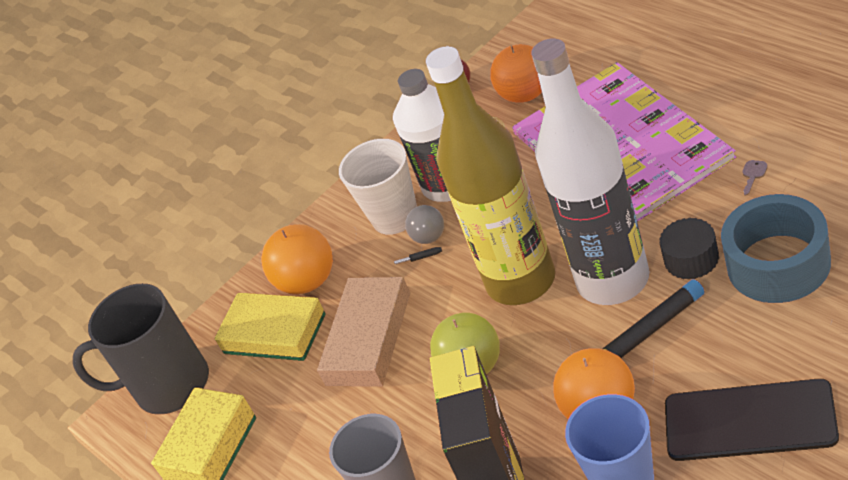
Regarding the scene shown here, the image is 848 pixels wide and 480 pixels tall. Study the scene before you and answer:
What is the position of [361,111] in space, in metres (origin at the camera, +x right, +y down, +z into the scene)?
(-0.130, -0.267, 2.810)

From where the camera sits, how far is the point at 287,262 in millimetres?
1441

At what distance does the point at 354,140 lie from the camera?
2.75 metres

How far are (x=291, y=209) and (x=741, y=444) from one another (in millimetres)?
1583

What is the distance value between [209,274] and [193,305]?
0.08 meters

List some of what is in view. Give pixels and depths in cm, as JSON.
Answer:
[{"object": "box", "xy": [364, 332], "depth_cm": 138.6}, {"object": "cap", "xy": [689, 248], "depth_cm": 133.4}]

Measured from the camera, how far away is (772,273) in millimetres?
1267

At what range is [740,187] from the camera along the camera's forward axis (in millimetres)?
1414

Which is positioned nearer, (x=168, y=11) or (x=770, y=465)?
(x=770, y=465)

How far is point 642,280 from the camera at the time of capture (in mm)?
1351

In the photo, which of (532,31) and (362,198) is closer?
(362,198)

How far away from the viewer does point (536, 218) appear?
1.34m

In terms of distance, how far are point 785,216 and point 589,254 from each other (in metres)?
0.20

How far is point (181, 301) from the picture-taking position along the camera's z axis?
2.57 metres

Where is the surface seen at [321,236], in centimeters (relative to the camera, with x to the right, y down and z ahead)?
(-11.1, -0.4, 146.8)

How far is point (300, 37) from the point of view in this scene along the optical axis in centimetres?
306.0

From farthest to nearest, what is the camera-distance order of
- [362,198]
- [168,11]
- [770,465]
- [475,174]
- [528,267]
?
1. [168,11]
2. [362,198]
3. [528,267]
4. [475,174]
5. [770,465]

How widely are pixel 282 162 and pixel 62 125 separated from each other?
634 mm
